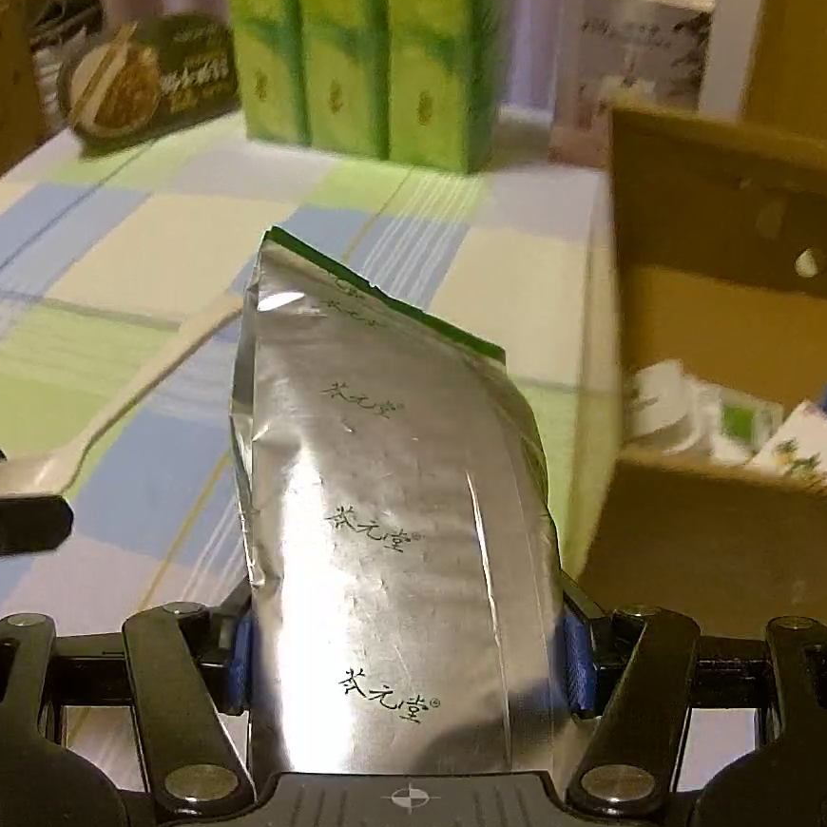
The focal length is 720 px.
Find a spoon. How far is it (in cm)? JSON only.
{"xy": [38, 472], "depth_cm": 21.5}
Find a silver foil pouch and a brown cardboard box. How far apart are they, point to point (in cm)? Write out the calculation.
Silver foil pouch: at (397, 528), depth ≈ 11.5 cm
Brown cardboard box: at (720, 206), depth ≈ 46.3 cm
Offset across the image ≈ 28.0 cm
Depth offset = 46.3 − 11.5 = 34.8 cm
Distance = √(offset across the image² + depth offset²) = √(28.0² + 34.8²) = 44.7 cm
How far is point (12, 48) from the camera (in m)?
1.188
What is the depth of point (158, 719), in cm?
6.7
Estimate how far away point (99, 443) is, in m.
0.385
